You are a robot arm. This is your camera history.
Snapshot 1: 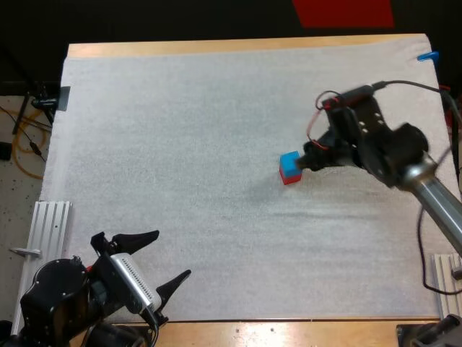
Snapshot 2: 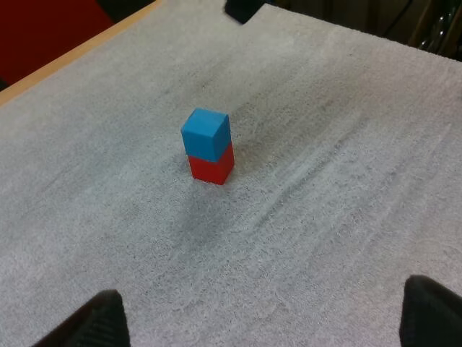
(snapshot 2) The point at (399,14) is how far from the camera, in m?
1.763
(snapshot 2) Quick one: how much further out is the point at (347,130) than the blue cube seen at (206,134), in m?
0.102
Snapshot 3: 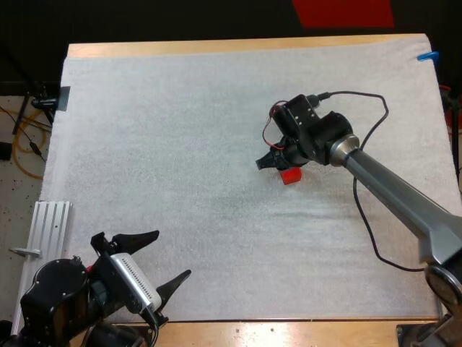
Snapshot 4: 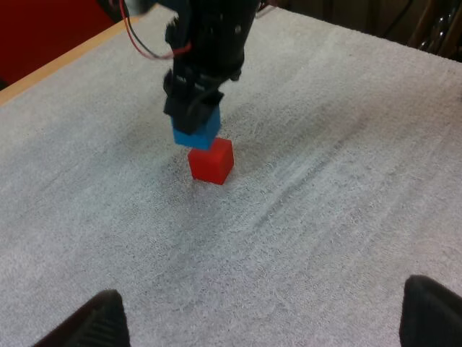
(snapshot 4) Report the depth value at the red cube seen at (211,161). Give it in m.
0.493
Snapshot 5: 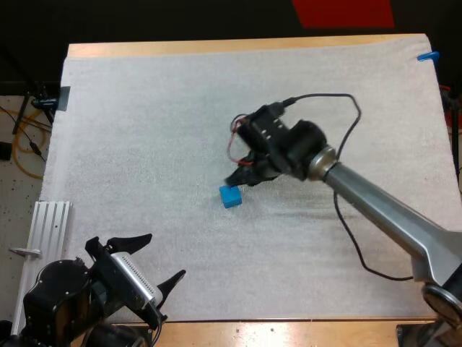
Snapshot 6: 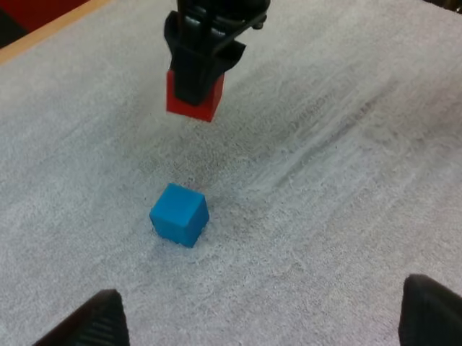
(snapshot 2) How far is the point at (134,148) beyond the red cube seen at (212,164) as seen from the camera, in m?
0.082
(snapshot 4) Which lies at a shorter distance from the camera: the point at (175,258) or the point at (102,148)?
point at (175,258)
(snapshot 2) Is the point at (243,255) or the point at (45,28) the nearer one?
point at (243,255)
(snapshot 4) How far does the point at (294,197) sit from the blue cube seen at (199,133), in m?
0.136
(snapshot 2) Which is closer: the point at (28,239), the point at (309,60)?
point at (28,239)
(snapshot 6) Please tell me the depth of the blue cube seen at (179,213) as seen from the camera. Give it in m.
0.408
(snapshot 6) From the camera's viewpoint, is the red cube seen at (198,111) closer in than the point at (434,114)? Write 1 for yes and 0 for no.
1
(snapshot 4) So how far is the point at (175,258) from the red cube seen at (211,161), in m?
0.114
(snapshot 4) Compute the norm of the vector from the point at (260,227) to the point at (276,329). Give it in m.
0.113
